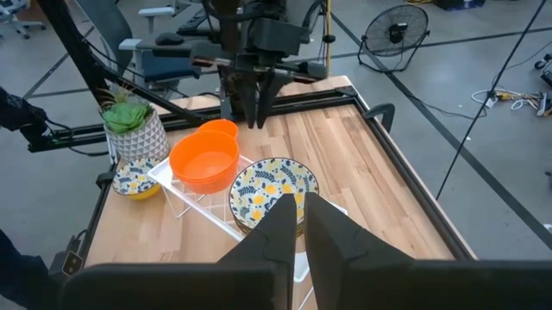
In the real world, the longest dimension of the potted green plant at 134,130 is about 0.180 m.
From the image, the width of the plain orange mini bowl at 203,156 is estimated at 0.115 m.
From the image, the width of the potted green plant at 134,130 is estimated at 0.129 m.
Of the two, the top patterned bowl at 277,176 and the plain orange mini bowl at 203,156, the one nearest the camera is the top patterned bowl.
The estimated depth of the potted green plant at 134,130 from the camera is 0.674 m.
